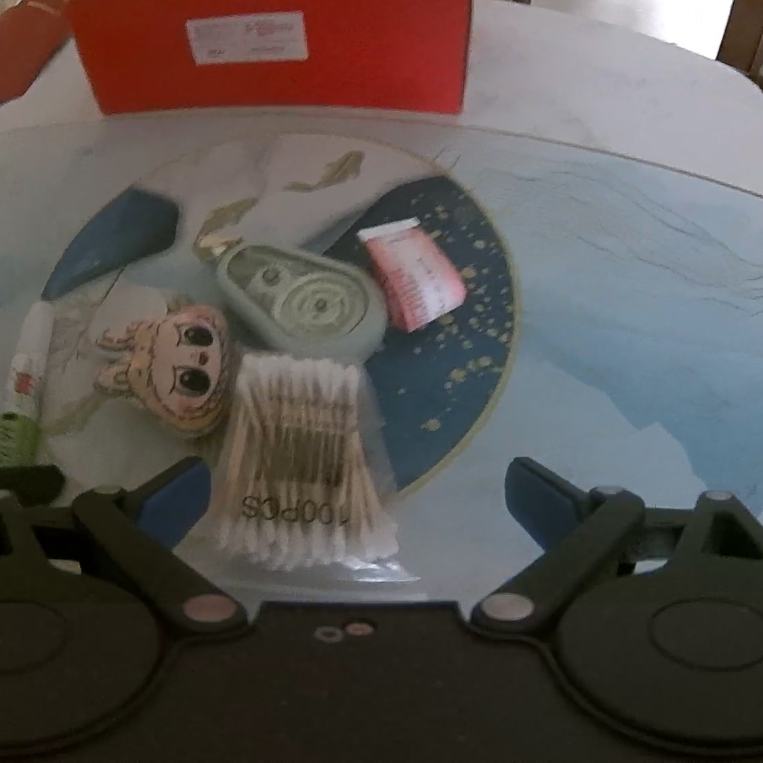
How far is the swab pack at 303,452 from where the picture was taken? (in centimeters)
15.9 centimeters.
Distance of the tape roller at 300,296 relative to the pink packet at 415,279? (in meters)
0.047 meters.
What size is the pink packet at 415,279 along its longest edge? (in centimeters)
4.5 centimeters.
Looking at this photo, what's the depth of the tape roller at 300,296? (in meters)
0.205 meters.
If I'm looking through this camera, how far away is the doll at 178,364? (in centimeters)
17.4 centimeters.
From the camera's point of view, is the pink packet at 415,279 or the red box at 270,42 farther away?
The red box.
